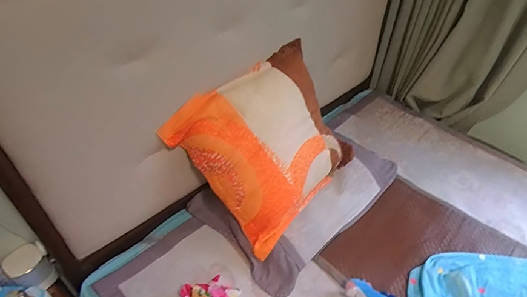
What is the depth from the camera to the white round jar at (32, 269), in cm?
91.2
